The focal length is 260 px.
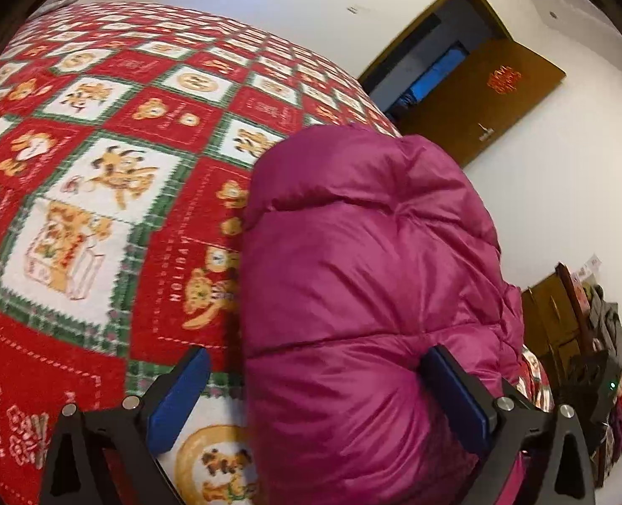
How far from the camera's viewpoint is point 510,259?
4.724 ft

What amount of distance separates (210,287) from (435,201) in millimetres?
133

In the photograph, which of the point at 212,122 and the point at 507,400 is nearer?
the point at 507,400

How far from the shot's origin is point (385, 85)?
339.9 centimetres

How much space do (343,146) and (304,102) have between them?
0.316 meters

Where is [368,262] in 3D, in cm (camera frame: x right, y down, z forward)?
(2.3, 0.4, 10.3)

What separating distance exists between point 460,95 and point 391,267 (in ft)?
8.827

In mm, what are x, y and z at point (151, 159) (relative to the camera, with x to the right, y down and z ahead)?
(-116, -70, 154)

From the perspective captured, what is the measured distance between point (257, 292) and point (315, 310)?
29mm

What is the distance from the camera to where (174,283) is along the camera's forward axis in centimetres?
12.0

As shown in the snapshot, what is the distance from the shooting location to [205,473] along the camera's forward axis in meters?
0.074

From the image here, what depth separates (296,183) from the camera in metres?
0.124

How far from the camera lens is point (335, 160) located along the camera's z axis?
0.417ft

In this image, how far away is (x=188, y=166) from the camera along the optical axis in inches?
6.75

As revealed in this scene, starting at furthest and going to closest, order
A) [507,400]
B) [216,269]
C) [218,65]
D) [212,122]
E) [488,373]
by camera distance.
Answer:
[218,65] → [212,122] → [216,269] → [488,373] → [507,400]

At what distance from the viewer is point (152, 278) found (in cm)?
11.5

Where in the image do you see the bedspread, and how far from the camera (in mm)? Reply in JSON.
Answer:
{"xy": [104, 194], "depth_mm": 120}

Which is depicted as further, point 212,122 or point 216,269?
point 212,122
